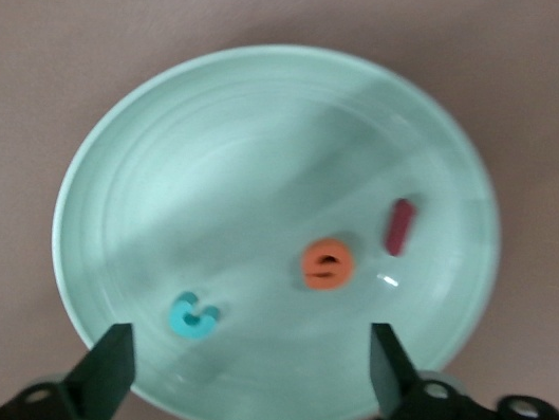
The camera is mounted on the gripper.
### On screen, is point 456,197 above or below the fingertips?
Above.

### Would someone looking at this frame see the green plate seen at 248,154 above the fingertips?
Yes.

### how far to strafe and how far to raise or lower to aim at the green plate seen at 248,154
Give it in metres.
0.004m to the left, then 0.071m up.

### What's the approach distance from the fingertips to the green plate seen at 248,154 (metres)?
0.030m.

